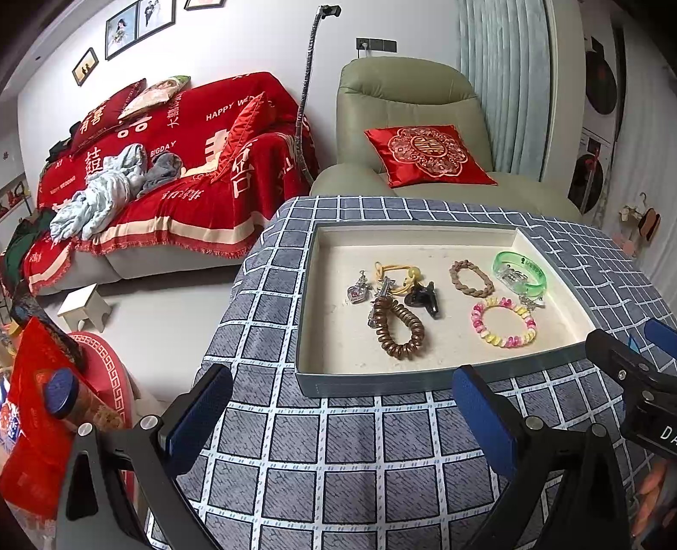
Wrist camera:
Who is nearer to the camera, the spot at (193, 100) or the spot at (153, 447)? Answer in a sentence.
The spot at (153, 447) is closest.
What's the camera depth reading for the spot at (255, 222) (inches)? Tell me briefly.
Looks like 33.9 inches.
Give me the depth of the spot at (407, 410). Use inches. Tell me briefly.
6.6 inches or so.
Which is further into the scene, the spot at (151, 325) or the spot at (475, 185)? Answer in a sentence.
That's the spot at (151, 325).
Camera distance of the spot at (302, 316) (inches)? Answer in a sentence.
I'd estimate 8.0 inches.
